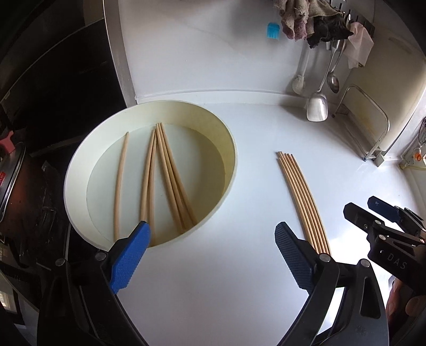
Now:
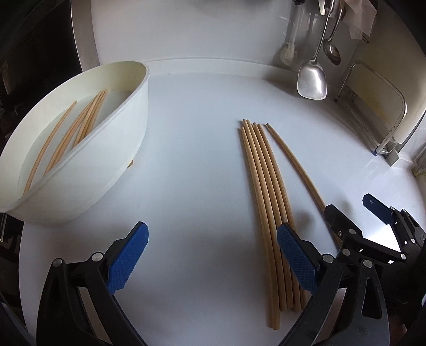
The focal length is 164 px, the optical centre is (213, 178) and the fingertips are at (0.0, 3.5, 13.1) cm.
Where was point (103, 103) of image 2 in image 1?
[167, 136]
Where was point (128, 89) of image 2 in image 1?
[183, 124]
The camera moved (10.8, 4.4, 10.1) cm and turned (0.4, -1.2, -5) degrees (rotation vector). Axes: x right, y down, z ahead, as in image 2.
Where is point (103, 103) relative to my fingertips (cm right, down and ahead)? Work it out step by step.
Same point in image 1: (167, 136)
Lens distortion: too large to triangulate
Depth ≈ 20.4 cm
Right of the camera ≈ -18.0 cm
Down from the camera ≈ -12.2 cm
From the fingertips = (right, down, depth) − fingertips = (-18.0, -12.2, 20.4) − (0.0, 3.5, 13.1) = (-18.0, -15.7, 7.3) cm
Between the fingers? no
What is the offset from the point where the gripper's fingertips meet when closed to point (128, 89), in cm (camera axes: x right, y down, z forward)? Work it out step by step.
Same point in image 1: (183, 124)
Lens distortion: too large to triangulate
Depth ≈ 22.3 cm
Right of the camera ≈ -14.4 cm
Down from the camera ≈ -15.1 cm
From the fingertips = (right, down, depth) − fingertips = (-14.4, -15.1, 22.3) − (0.0, 3.5, 13.1) = (-14.4, -18.6, 9.2) cm
Between the fingers? no
